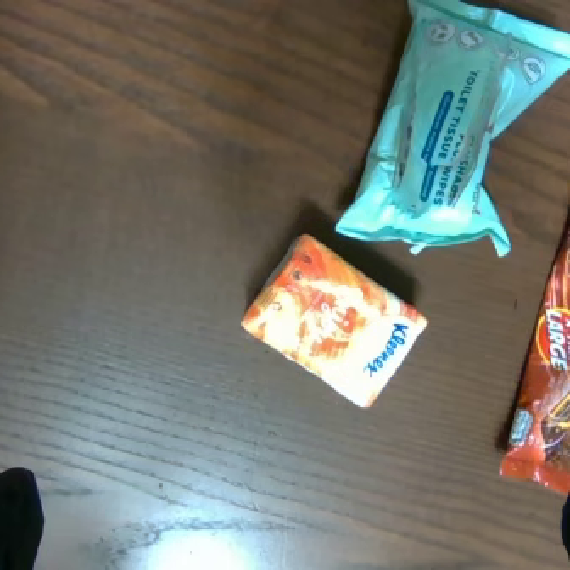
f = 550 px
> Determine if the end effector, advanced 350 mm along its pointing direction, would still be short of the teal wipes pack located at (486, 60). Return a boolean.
false
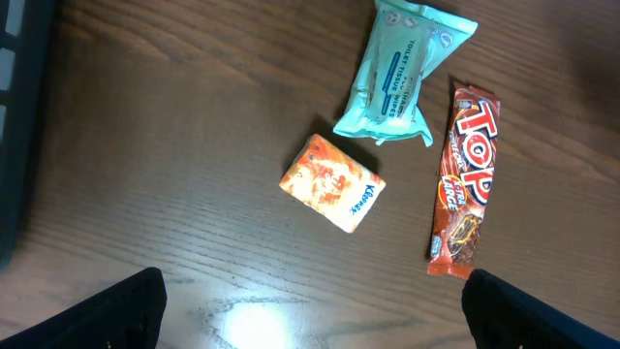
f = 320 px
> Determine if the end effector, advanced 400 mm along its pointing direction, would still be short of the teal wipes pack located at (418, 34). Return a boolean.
false
